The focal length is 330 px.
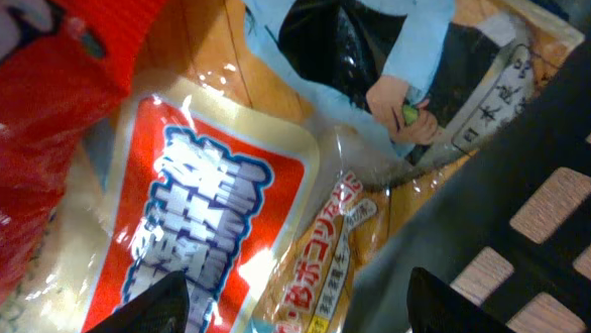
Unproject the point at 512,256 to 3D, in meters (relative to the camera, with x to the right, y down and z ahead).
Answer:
(0.072, 0.030, 0.106)

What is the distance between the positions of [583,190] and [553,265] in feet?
0.09

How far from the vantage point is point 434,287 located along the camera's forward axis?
79mm

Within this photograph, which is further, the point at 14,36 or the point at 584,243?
the point at 584,243

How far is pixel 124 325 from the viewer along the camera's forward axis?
2.51 inches

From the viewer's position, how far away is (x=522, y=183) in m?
0.11

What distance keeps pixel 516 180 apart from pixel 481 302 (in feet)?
0.15

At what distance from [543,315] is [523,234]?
0.99 inches

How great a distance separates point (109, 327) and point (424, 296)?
0.07 meters

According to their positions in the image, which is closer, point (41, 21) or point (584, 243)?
point (41, 21)

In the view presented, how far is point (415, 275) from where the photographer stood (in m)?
0.09

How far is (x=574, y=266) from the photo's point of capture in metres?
0.09

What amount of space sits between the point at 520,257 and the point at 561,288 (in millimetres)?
13

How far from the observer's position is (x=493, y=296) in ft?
0.34

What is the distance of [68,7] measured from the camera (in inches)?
2.36

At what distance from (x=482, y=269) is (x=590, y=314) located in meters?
0.03

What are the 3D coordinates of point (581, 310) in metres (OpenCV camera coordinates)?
(0.079, 0.039, 0.087)

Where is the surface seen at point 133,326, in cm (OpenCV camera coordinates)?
(-3.3, 3.2, 6.6)

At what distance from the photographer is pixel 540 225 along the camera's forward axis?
105mm

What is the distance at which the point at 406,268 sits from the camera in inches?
4.94
